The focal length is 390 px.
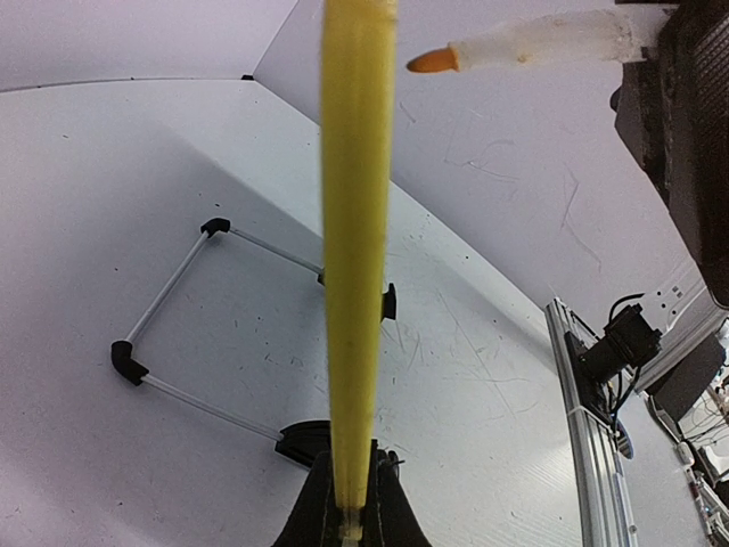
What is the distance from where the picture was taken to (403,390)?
29.6cm

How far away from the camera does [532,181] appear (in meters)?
0.628

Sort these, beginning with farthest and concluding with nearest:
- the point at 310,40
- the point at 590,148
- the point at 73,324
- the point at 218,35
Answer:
the point at 310,40 → the point at 590,148 → the point at 218,35 → the point at 73,324

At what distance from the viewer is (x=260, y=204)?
0.373 m

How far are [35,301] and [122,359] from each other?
0.064 metres

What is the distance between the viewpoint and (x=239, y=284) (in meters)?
0.278

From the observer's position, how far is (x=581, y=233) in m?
0.631

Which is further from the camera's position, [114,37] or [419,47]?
[419,47]

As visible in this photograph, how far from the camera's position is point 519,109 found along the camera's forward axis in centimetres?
59.2

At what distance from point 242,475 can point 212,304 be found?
116mm

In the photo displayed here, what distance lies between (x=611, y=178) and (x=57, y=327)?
0.768 meters

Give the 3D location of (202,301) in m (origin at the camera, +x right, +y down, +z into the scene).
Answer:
(-0.101, 0.023, 0.244)

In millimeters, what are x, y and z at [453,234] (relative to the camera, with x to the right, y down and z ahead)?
(175, -57, 669)

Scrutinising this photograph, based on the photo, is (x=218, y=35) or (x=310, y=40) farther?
(x=310, y=40)

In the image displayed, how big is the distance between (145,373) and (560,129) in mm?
683

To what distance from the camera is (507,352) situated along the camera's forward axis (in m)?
0.457

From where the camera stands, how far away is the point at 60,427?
0.132m

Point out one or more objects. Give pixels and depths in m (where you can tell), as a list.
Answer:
- whiteboard (276, 326): 0.269 m
- wire stand (169, 287)
- white marker (535, 40)
- table (478, 376): 0.376 m
